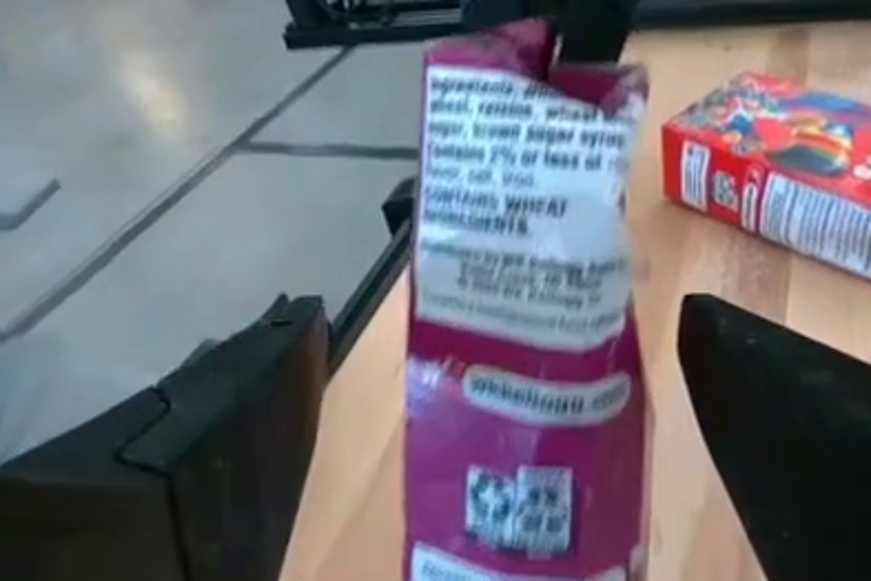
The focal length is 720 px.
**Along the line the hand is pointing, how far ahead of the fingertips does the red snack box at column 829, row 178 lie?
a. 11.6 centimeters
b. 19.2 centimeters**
b

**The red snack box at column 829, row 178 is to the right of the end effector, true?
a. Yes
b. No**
a

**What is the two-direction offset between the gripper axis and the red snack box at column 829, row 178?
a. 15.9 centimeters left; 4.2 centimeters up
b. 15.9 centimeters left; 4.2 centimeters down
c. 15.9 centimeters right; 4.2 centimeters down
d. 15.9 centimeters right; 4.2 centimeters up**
c

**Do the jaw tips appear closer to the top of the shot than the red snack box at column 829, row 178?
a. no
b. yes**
a

